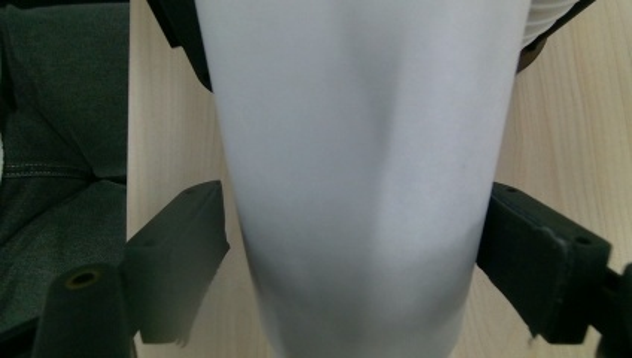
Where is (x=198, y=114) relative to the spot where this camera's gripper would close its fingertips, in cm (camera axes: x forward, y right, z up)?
(11.0, -8.9, 5.1)

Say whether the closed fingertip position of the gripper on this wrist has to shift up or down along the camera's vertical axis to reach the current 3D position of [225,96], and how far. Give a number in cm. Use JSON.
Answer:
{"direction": "up", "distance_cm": 2.3}

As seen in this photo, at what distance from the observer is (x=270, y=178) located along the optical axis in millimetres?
65

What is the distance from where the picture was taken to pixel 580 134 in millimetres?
225

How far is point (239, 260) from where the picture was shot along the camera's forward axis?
0.211 meters

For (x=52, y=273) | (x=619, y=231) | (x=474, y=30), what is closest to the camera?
(x=474, y=30)

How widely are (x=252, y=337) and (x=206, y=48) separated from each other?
0.192 m

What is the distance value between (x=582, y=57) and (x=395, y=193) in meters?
0.265

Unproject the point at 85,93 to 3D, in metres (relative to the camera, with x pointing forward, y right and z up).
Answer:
(0.298, -0.213, 0.079)

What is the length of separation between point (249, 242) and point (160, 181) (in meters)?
0.160

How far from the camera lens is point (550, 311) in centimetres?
6.7

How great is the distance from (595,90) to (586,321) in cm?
23.8

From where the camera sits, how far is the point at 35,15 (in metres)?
0.302

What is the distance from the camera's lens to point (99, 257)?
0.925ft

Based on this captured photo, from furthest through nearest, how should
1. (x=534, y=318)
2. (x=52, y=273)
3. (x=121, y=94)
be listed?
(x=121, y=94), (x=52, y=273), (x=534, y=318)

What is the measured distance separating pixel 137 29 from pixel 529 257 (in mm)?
267

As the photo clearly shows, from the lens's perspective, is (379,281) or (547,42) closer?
(379,281)

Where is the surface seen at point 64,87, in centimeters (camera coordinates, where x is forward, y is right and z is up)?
(29.4, -22.9, 8.3)

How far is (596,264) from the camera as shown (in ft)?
0.204

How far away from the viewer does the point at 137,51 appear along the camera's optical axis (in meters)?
0.227

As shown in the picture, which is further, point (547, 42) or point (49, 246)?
point (49, 246)

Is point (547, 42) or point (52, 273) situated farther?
point (52, 273)

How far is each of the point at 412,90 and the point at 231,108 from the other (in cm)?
3.3

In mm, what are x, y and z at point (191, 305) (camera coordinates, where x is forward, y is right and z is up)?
(76, -29, -30)

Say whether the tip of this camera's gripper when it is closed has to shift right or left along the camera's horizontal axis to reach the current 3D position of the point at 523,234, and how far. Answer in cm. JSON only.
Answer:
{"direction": "right", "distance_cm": 3.8}

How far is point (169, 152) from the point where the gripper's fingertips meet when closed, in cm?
15.2

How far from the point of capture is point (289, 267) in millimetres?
73
